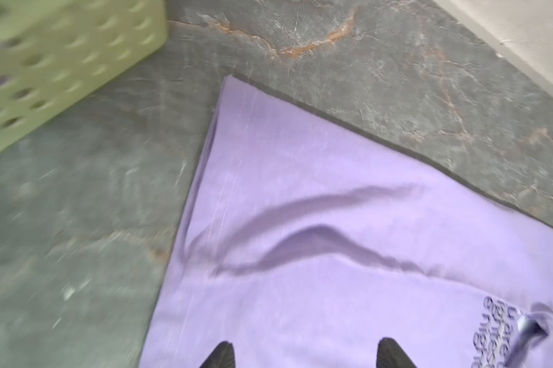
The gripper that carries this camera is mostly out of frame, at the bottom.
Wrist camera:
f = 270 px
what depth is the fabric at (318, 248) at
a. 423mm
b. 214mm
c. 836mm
b
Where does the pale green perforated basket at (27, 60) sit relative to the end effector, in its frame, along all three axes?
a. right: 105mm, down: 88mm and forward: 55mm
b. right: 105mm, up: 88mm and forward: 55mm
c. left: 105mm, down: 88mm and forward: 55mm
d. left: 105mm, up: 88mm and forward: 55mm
d
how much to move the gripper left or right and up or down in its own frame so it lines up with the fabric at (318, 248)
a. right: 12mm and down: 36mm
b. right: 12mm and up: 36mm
a
